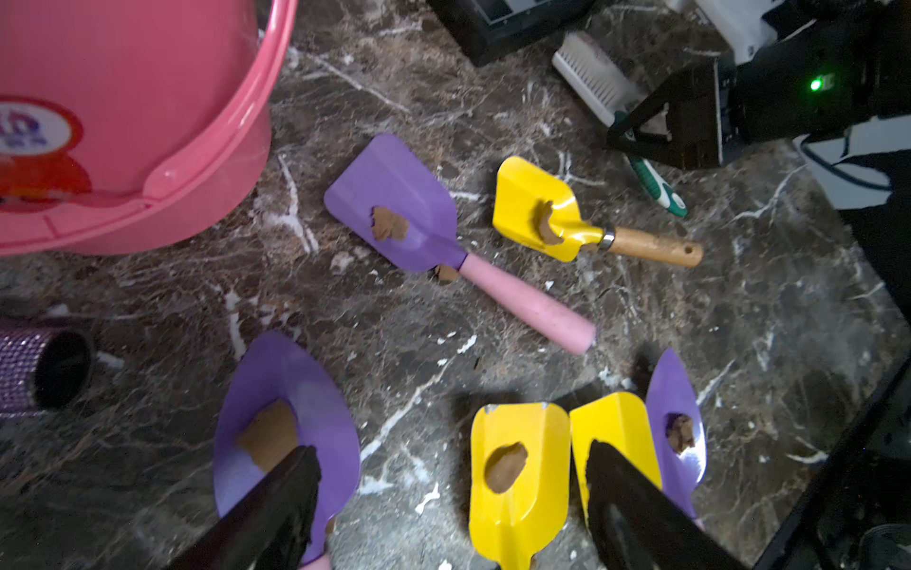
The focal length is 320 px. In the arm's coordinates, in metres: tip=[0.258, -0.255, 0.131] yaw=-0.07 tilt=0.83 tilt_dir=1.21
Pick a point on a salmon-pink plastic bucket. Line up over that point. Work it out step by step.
Salmon-pink plastic bucket: at (137, 86)
Going straight down, the gripper lands at: (390, 421)
Error right in the picture ≈ -0.102 m
Error up in the picture ≈ 0.103 m
Picture right, in the arm's axes = (cos(yaw), sin(yaw)) = (cos(-0.07), sin(-0.07)) = (0.998, -0.070)
Picture up, in the arm's axes = (-sin(yaw), cos(yaw)) = (0.070, 0.998)
Move = error right * picture right + error up * picture up = -0.102 * (0.998, -0.070) + 0.103 * (0.070, 0.998) = (-0.095, 0.110) m
New position = tip + move = (0.258, -0.255) + (-0.095, 0.110) = (0.163, -0.145) m
Length of the move = sqrt((-0.095)^2 + 0.110^2) = 0.145 m
Lined up before moving (within 0.02 m)? 0.145 >= 0.02, so no
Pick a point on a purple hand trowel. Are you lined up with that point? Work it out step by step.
Purple hand trowel: at (387, 179)
Going straight down, the gripper lands at: (390, 421)
Error right in the picture ≈ -0.014 m
Error up in the picture ≈ 0.150 m
Picture right, in the arm's axes = (cos(yaw), sin(yaw)) = (cos(-0.07), sin(-0.07)) = (0.998, -0.070)
Picture up, in the arm's axes = (-sin(yaw), cos(yaw)) = (0.070, 0.998)
Move = error right * picture right + error up * picture up = -0.014 * (0.998, -0.070) + 0.150 * (0.070, 0.998) = (-0.003, 0.151) m
New position = tip + move = (0.258, -0.255) + (-0.003, 0.151) = (0.255, -0.104) m
Length of the move = sqrt((-0.003)^2 + 0.151^2) = 0.151 m
Lined up (within 0.02 m)? 0.151 >= 0.02, so no
